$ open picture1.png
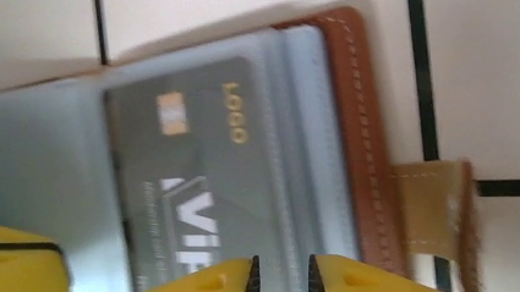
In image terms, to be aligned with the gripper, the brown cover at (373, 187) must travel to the left.
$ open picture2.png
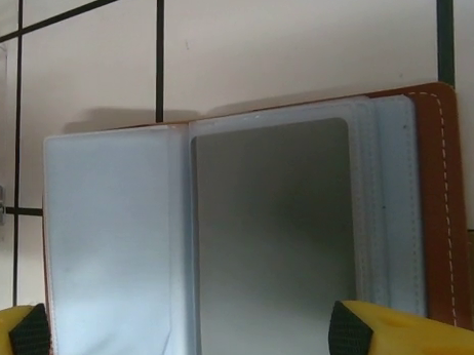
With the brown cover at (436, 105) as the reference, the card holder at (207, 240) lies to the left in the picture.
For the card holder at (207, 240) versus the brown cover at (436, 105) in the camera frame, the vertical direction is down.
